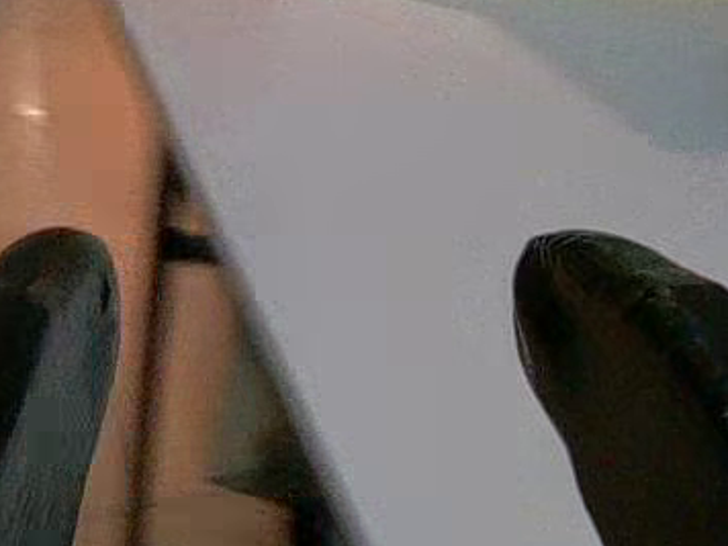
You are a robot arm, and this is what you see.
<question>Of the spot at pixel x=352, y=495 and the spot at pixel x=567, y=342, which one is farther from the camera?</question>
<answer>the spot at pixel x=352, y=495</answer>
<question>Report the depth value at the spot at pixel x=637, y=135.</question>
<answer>559 millimetres</answer>
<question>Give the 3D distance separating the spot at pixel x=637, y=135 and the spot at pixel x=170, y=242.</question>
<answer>385 millimetres</answer>
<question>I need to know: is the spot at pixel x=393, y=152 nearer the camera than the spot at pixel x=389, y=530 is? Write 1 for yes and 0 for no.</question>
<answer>0</answer>
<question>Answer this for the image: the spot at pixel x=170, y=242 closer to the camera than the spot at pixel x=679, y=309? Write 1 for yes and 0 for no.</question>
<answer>0</answer>
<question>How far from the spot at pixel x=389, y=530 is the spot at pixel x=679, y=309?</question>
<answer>205 millimetres</answer>
